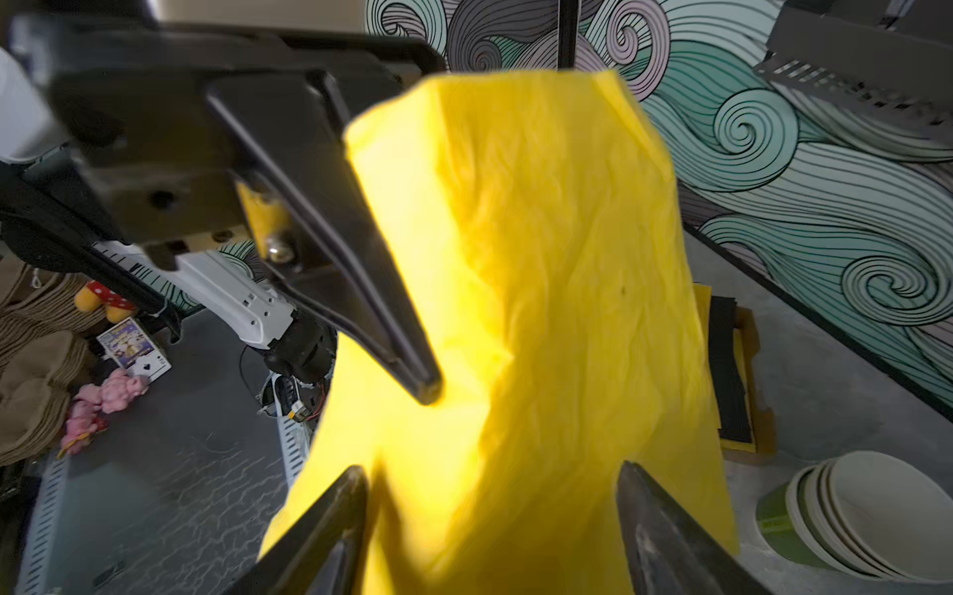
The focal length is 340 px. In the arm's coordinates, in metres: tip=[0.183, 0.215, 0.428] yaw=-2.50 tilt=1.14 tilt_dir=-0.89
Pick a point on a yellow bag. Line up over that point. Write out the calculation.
Yellow bag: pixel (514, 170)
Where the gripper would land: (486, 484)
Error right in the picture ≈ 0.011 m
Error up in the picture ≈ 0.044 m
Picture right, in the arm's axes = (cos(yaw), sin(yaw)) = (cos(-2.50), sin(-2.50)) = (-0.801, -0.598)
Picture up, in the arm's axes = (-sin(yaw), cos(yaw)) = (0.598, -0.801)
Move = error right × picture right + error up × picture up = 0.011 × (-0.801, -0.598) + 0.044 × (0.598, -0.801) = (0.018, -0.042) m
Goal = tip + move = (0.183, 0.215) + (0.018, -0.042) = (0.201, 0.173) m
Distance to move = √(0.018² + (-0.042)²) = 0.046 m
Lined up before the move (within 0.02 m)? 0.046 ≥ 0.02, so no
